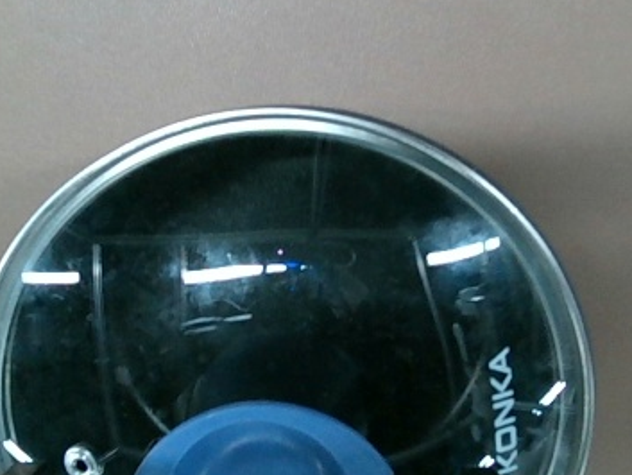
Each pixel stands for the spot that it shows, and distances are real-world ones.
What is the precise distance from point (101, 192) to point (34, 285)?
0.106 ft

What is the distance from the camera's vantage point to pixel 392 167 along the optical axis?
181 mm

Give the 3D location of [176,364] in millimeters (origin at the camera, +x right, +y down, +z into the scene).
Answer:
(-38, 35, 189)

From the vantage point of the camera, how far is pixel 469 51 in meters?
0.253

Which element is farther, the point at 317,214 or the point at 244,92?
the point at 244,92

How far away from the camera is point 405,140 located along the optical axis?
175 mm

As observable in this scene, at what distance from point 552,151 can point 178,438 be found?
179mm

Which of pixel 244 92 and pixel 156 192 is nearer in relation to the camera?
pixel 156 192

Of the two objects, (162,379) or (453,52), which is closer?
(162,379)

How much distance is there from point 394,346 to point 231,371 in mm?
44

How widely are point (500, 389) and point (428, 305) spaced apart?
3.0 centimetres

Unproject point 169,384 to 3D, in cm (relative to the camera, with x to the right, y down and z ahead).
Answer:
(-4.0, 4.0, 19.0)

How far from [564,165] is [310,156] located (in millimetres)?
126

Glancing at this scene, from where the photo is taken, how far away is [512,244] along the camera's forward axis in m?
0.180

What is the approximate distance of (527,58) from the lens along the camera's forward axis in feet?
0.832

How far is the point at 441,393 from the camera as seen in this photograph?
0.189 meters

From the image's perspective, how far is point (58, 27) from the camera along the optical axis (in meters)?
0.251

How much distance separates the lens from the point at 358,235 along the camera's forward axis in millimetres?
185

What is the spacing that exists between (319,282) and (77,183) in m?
0.068

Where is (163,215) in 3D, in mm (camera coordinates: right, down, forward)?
(-40, -6, 183)

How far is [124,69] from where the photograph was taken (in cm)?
25.5
